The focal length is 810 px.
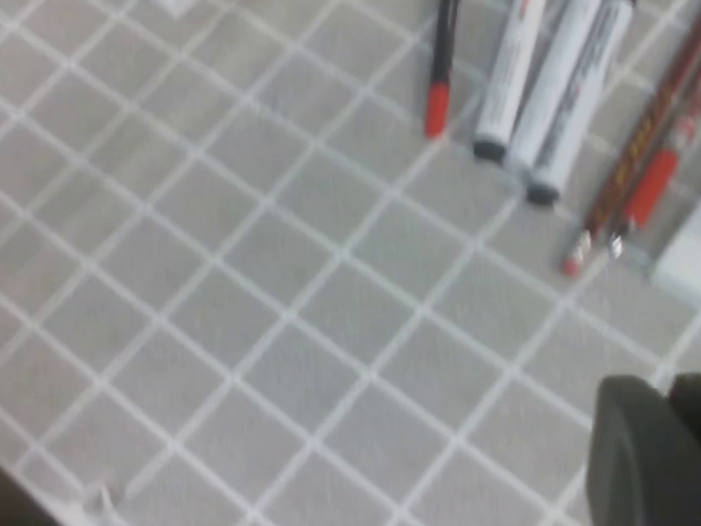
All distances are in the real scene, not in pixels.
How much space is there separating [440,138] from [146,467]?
0.671ft

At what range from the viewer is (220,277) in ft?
1.252

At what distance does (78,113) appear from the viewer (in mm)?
428

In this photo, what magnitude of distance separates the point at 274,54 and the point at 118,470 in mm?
222

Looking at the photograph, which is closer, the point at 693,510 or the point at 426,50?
the point at 693,510

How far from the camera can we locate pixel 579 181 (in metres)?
0.376

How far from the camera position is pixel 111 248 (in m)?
0.395

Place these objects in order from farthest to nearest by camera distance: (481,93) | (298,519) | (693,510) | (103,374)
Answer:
1. (481,93)
2. (103,374)
3. (298,519)
4. (693,510)

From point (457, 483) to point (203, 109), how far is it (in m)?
0.226

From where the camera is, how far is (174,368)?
0.367m

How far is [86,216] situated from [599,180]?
247 millimetres

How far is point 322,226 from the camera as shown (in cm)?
38.4

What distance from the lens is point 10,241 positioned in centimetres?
40.4

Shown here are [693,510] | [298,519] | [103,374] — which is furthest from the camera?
[103,374]

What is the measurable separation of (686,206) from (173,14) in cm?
27.9

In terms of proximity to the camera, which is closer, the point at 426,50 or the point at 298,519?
the point at 298,519

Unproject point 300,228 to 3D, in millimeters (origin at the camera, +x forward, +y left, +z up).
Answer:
(386, 24, 17)

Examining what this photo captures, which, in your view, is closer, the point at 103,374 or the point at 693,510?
the point at 693,510

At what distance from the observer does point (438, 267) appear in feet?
1.211

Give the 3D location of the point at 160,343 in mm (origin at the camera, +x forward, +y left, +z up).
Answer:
(373, 88, -37)

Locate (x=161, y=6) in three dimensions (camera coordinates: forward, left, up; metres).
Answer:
(0.447, 0.103, 0.140)

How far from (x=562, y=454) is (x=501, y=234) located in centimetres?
10.1

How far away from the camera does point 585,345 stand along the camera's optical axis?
13.66 inches
